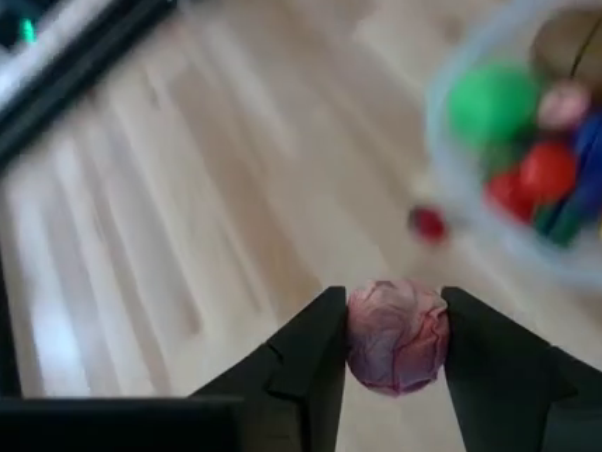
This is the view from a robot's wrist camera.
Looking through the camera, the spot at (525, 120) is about 229 millimetres away.
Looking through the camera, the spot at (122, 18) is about 511 millimetres away.
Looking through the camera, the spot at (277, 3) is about 418 millimetres away.
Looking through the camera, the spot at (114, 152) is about 461 millimetres away.
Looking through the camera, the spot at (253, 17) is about 427 millimetres away.
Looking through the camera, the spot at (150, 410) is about 37 millimetres away.
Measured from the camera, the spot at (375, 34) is 348 millimetres away.
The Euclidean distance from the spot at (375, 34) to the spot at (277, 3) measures 118 millimetres.
